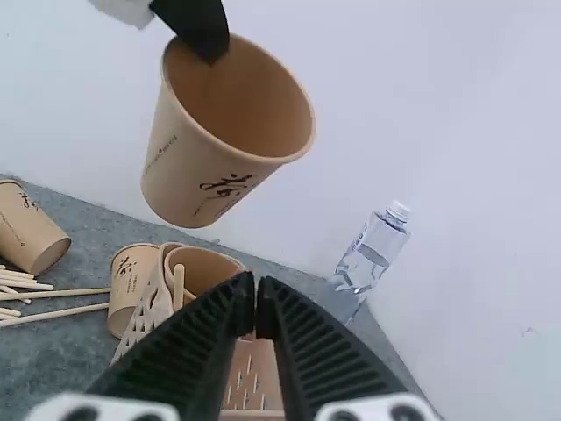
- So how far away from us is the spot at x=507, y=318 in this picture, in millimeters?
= 551
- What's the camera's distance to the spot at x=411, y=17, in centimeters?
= 60.6
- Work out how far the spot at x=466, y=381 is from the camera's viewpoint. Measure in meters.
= 0.569
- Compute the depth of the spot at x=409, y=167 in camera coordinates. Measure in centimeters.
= 73.6
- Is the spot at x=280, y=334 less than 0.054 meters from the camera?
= No
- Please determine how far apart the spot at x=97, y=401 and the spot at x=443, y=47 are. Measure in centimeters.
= 70.5
